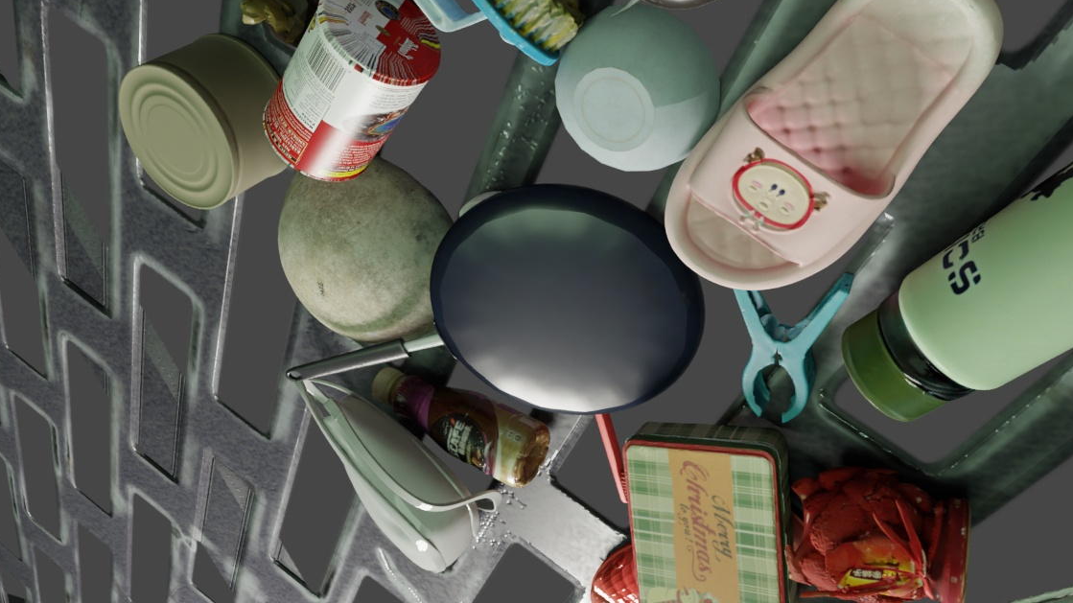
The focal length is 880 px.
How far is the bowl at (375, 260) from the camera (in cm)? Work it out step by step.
Edges: (377, 156), (376, 343)
Actual size: about 15.3 cm
Apparent size = sqrt((377 - 376)^2 + (343 - 156)^2) = 187 px
Depth = focal length * actual size / apparent size = 880 * 15.3 / 187 = 72.0 cm
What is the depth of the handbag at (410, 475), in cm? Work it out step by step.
Edges: (293, 382), (479, 514)
Actual size: about 20.9 cm
Apparent size = sqrt((479 - 293)^2 + (514 - 382)^2) = 228 px
Depth = focal length * actual size / apparent size = 880 * 20.9 / 228 = 80.7 cm
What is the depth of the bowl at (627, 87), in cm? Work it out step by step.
Edges: (636, 3), (636, 171)
Actual size: about 10.2 cm
Apparent size = 171 - 3 = 168 px
Depth = focal length * actual size / apparent size = 880 * 10.2 / 168 = 53.4 cm
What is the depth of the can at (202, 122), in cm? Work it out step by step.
Edges: (128, 144), (278, 75)
Actual size: about 13.6 cm
Apparent size = sqrt((278 - 128)^2 + (144 - 75)^2) = 165 px
Depth = focal length * actual size / apparent size = 880 * 13.6 / 165 = 72.5 cm
